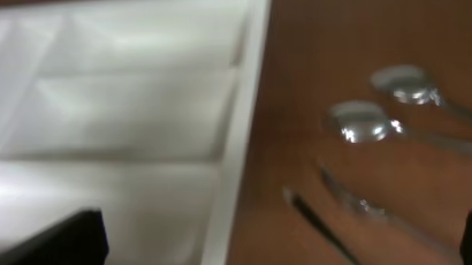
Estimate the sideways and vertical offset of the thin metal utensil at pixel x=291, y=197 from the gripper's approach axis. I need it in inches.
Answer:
0.4 to the right and 6.1 down
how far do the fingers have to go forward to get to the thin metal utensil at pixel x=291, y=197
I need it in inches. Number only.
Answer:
7.6
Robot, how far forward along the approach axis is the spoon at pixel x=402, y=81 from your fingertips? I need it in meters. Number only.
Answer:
0.278
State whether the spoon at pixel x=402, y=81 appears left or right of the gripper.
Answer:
right
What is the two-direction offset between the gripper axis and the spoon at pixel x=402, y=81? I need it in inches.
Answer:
4.8 to the right and 3.0 down
